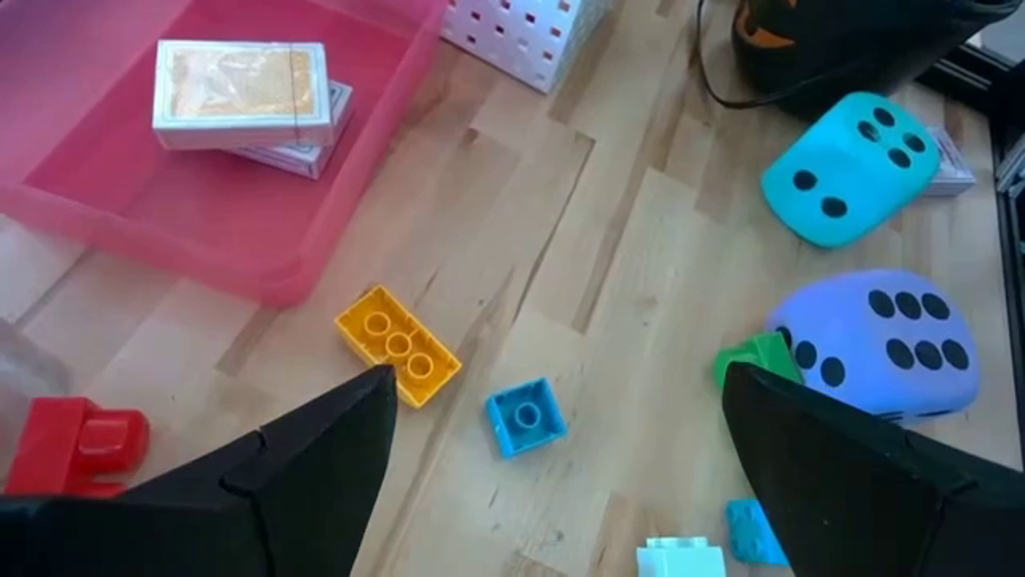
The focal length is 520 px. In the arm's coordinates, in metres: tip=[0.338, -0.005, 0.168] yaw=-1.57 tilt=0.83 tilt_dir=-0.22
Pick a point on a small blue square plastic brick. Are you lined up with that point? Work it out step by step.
Small blue square plastic brick: pixel (526, 419)
Going straight down, the gripper lands at: (457, 480)
Gap right in the picture: about 0.034 m
Gap up in the picture: about 0.031 m
Picture right, in the arm's axes = (cos(yaw), sin(yaw)) = (cos(-1.57), sin(-1.57)) = (0.001, -1.000)
Picture up, in the arm's axes = (-sin(yaw), cos(yaw)) = (1.000, 0.001)
Move = gap right * picture right + gap up * picture up = 0.034 * (0.001, -1.000) + 0.031 * (1.000, 0.001) = (0.031, -0.034) m
Goal = tip + move = (0.338, -0.005) + (0.031, -0.034) = (0.369, -0.039) m
Length of the move = sqrt(0.031^2 + (-0.034)^2) = 0.046 m
Lined up (within 0.02 m)? 0.046 >= 0.02, so no
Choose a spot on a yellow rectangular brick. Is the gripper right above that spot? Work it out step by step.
Yellow rectangular brick: pixel (399, 343)
Going straight down, the gripper lands at: (457, 480)
Gap right in the picture: about -0.036 m
Gap up in the picture: about 0.067 m
Picture right, in the arm's axes = (cos(yaw), sin(yaw)) = (cos(-1.57), sin(-1.57)) = (0.001, -1.000)
Picture up, in the arm's axes = (-sin(yaw), cos(yaw)) = (1.000, 0.001)
Move = gap right * picture right + gap up * picture up = -0.036 * (0.001, -1.000) + 0.067 * (1.000, 0.001) = (0.067, 0.036) m
Goal = tip + move = (0.338, -0.005) + (0.067, 0.036) = (0.405, 0.031) m
Length of the move = sqrt(0.067^2 + 0.036^2) = 0.076 m
Lined up (within 0.02 m)? 0.076 >= 0.02, so no
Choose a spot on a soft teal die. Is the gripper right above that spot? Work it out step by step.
Soft teal die: pixel (846, 145)
Going straight down, the gripper lands at: (457, 480)
Gap right in the picture: about 0.239 m
Gap up in the picture: about 0.208 m
Picture right, in the arm's axes = (cos(yaw), sin(yaw)) = (cos(-1.57), sin(-1.57)) = (0.001, -1.000)
Picture up, in the arm's axes = (-sin(yaw), cos(yaw)) = (1.000, 0.001)
Move = gap right * picture right + gap up * picture up = 0.239 * (0.001, -1.000) + 0.208 * (1.000, 0.001) = (0.208, -0.239) m
Goal = tip + move = (0.338, -0.005) + (0.208, -0.239) = (0.546, -0.244) m
Length of the move = sqrt(0.208^2 + (-0.239)^2) = 0.317 m
Lined up (within 0.02 m)? 0.317 >= 0.02, so no
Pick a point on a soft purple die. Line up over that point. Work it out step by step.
Soft purple die: pixel (878, 340)
Going straight down, the gripper lands at: (457, 480)
Gap right in the picture: about 0.210 m
Gap up in the picture: about 0.066 m
Picture right, in the arm's axes = (cos(yaw), sin(yaw)) = (cos(-1.57), sin(-1.57)) = (0.001, -1.000)
Picture up, in the arm's axes = (-sin(yaw), cos(yaw)) = (1.000, 0.001)
Move = gap right * picture right + gap up * picture up = 0.210 * (0.001, -1.000) + 0.066 * (1.000, 0.001) = (0.066, -0.210) m
Goal = tip + move = (0.338, -0.005) + (0.066, -0.210) = (0.404, -0.215) m
Length of the move = sqrt(0.066^2 + (-0.210)^2) = 0.220 m
Lined up to begin with (within 0.02 m)? 0.220 >= 0.02, so no
